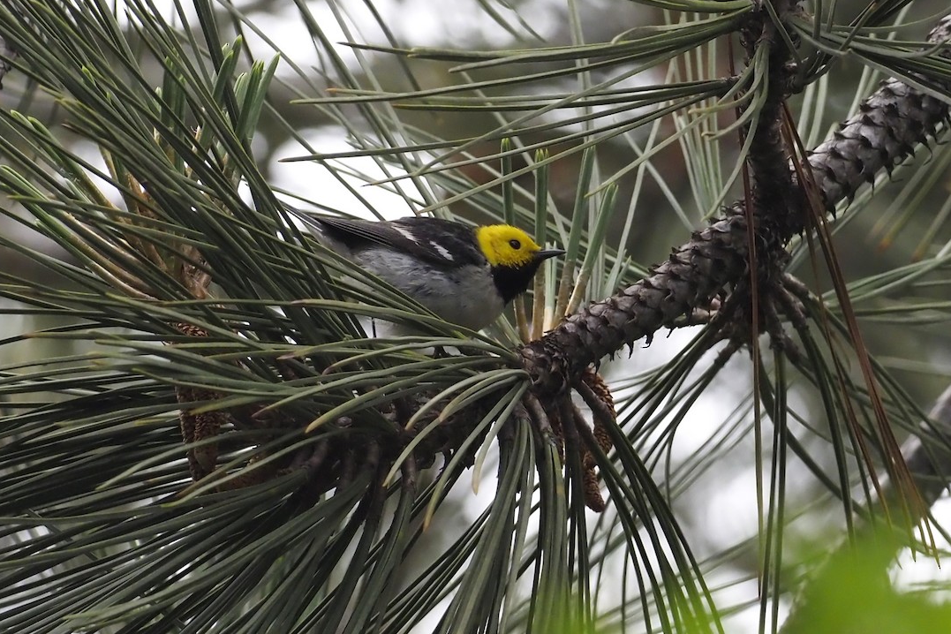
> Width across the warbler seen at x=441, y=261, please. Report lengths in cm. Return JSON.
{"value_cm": 4.0}
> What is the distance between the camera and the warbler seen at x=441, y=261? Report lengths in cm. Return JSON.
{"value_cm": 70.5}
